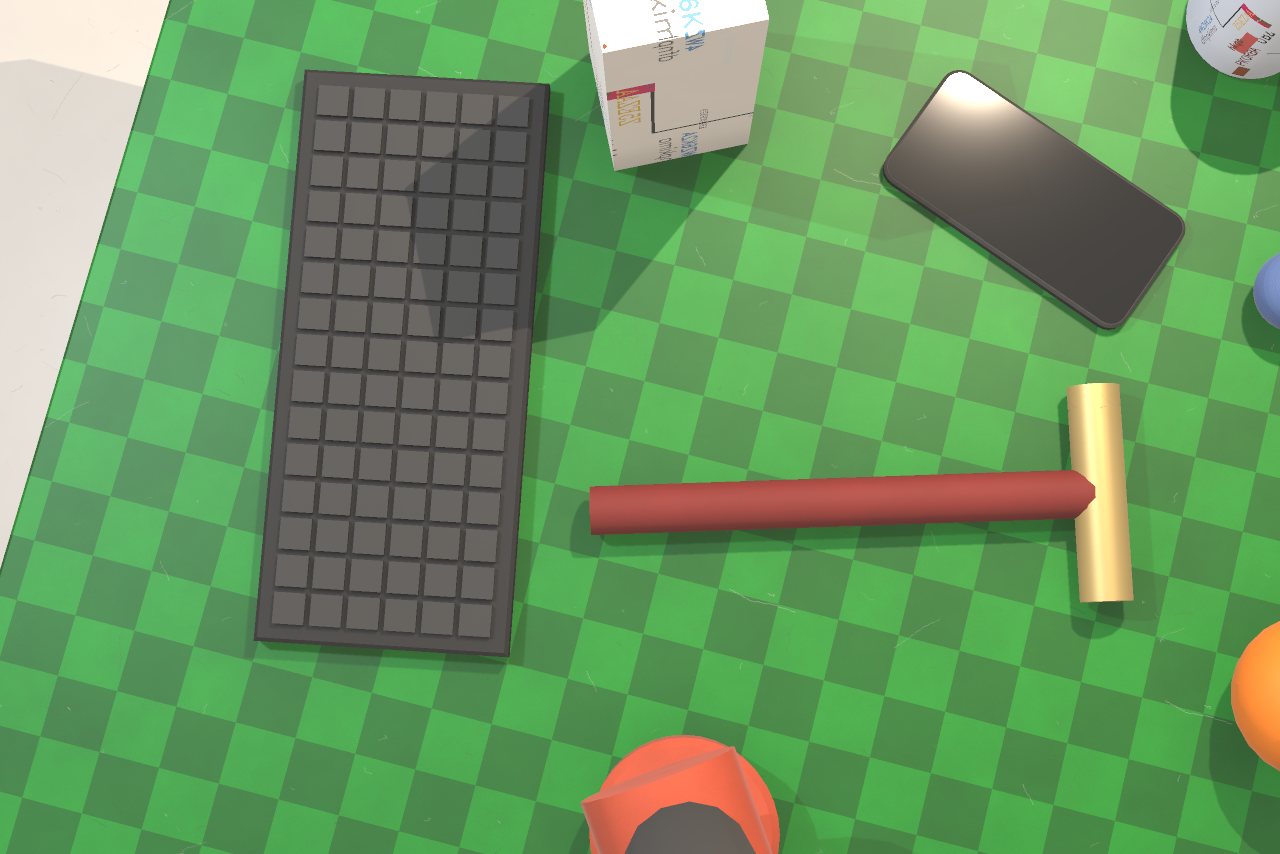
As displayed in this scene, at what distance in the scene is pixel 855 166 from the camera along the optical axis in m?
0.943

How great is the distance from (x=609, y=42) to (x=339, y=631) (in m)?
0.336

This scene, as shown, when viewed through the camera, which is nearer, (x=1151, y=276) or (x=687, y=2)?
(x=687, y=2)

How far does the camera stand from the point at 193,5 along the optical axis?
0.958 m

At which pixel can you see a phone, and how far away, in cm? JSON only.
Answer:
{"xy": [1034, 199], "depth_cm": 93.1}

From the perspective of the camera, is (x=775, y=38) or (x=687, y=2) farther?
(x=775, y=38)

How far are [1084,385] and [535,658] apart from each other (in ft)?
1.027

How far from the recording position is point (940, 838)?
900 millimetres

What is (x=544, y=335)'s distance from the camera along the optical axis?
36.78 inches

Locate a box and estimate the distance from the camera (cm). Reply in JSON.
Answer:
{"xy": [675, 74], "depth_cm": 80.4}

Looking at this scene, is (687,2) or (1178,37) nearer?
(687,2)

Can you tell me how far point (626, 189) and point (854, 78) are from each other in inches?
5.35

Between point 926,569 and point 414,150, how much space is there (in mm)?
344

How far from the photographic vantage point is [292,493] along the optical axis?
0.909m

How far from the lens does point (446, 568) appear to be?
2.963 ft

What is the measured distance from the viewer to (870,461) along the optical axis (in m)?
0.924

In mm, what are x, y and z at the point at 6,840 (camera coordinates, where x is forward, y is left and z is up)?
(906, 323, -211)

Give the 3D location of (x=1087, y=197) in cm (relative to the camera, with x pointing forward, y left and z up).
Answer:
(93.1, -23.4, 12.0)

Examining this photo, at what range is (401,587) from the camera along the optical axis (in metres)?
0.902
